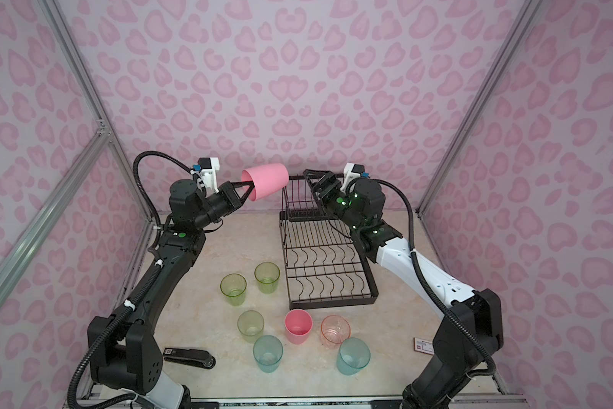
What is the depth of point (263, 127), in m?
0.977
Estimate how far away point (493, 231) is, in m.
0.888
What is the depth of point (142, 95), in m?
0.891
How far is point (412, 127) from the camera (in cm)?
98.0
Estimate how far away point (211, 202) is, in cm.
66.5
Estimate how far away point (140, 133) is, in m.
0.982
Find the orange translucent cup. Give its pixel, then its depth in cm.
(335, 329), 89.6 cm
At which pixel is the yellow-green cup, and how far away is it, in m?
(250, 326), 0.898 m
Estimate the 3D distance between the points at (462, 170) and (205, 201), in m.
0.919
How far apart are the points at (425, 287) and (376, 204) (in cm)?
19.5
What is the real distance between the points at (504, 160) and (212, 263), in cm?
98.8
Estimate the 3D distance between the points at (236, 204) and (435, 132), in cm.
78.3
